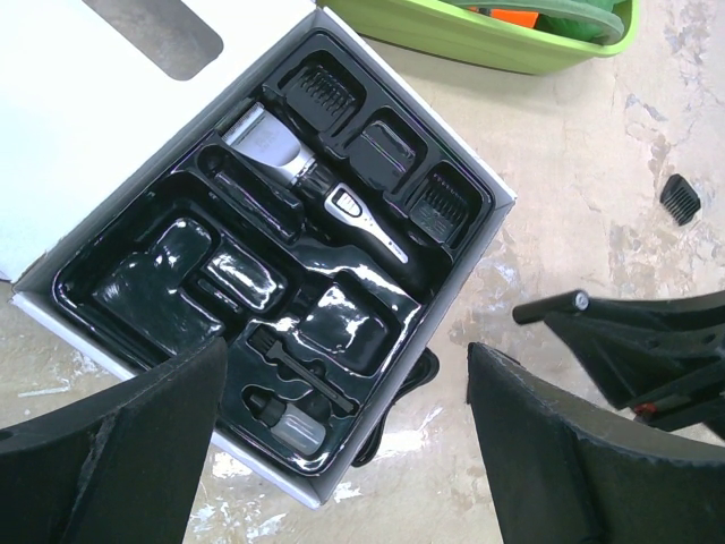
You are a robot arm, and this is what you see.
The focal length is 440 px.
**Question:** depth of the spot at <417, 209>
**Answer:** 0.337 m

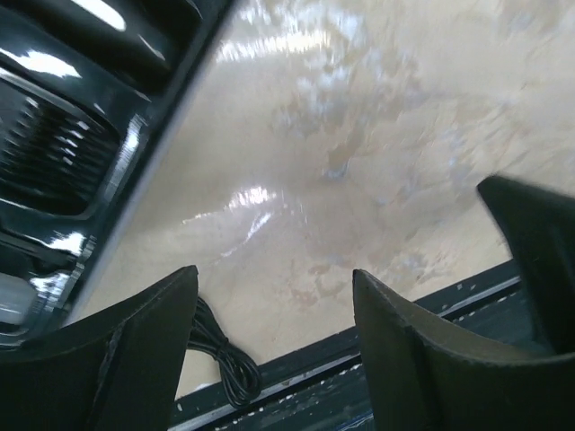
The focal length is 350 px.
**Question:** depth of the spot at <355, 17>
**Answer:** 0.238 m

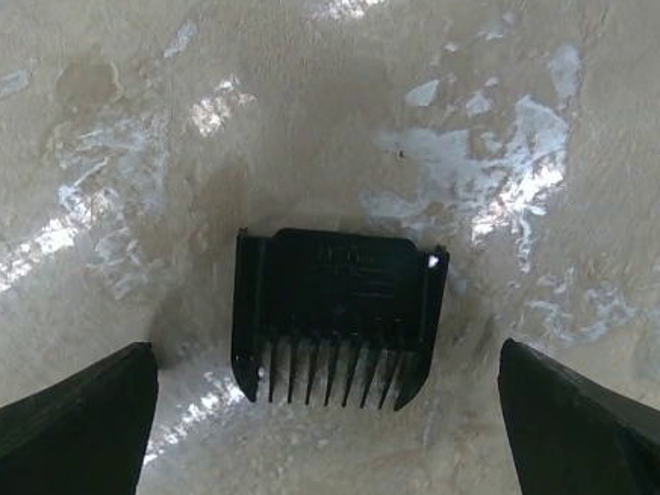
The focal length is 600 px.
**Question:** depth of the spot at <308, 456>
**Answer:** 0.162 m

